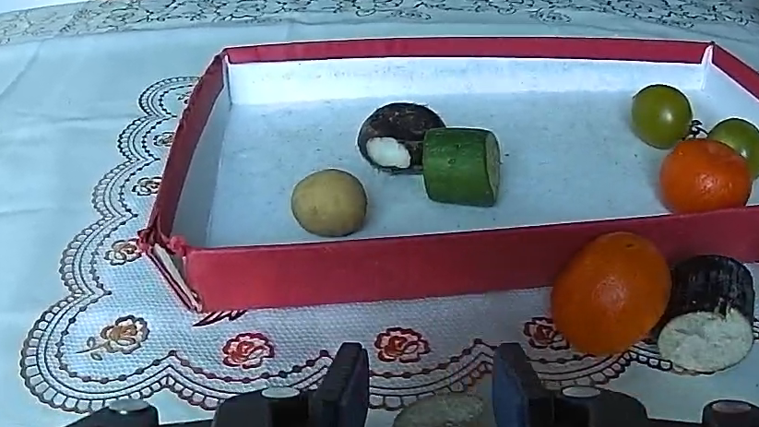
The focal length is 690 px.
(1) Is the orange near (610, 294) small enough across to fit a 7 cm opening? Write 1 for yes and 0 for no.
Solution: 1
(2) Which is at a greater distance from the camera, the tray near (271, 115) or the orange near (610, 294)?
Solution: It would be the tray.
